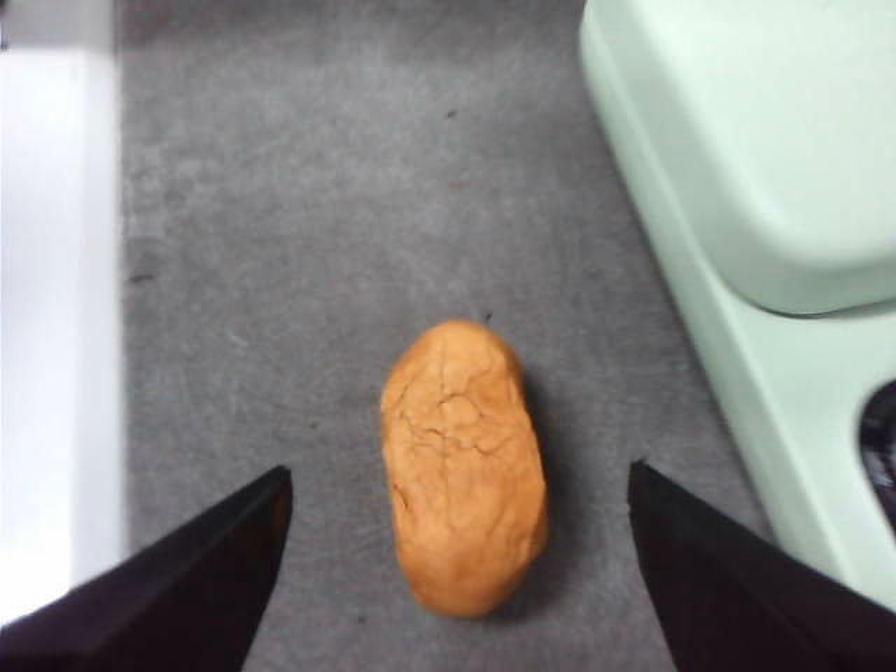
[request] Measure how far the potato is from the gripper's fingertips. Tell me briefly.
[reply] 6.6 cm away.
